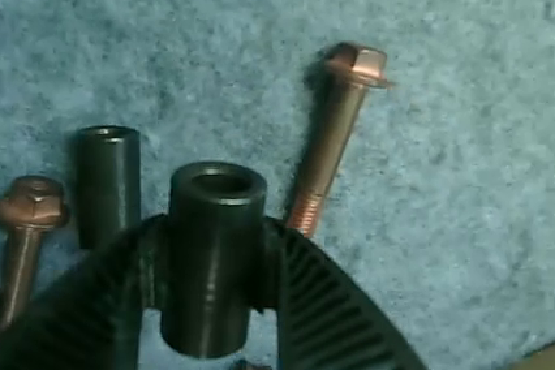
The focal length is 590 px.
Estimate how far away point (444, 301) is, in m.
0.198
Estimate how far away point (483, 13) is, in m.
0.178
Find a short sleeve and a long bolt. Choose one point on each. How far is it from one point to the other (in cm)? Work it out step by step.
Short sleeve: pixel (106, 183), depth ~ 16.2 cm
Long bolt: pixel (331, 136), depth ~ 17.1 cm
Gap across the image ~ 6.5 cm
Depth gap = 17.1 - 16.2 = 0.9 cm
Straight-line distance = sqrt(gap across the image**2 + depth gap**2) = sqrt(6.5**2 + 0.9**2) = 6.6 cm
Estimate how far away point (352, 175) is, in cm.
18.5
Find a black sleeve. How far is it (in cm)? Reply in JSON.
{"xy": [215, 292], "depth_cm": 11.3}
